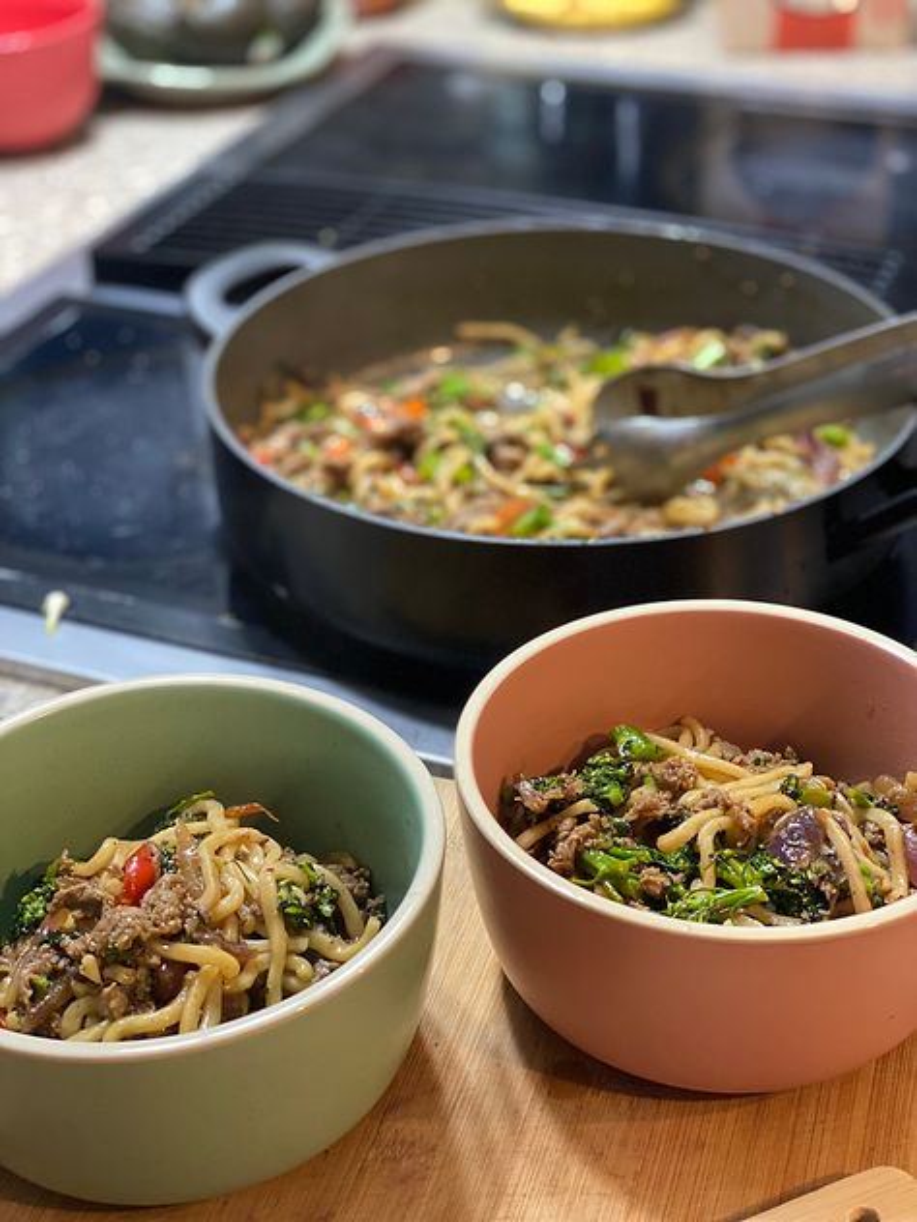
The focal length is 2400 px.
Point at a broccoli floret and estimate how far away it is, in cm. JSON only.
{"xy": [631, 869], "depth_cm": 76.7}
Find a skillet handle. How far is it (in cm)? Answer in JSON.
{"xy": [242, 271], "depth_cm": 113.1}
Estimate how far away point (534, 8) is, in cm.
160.3
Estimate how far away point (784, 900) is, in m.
0.76
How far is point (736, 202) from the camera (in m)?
1.33
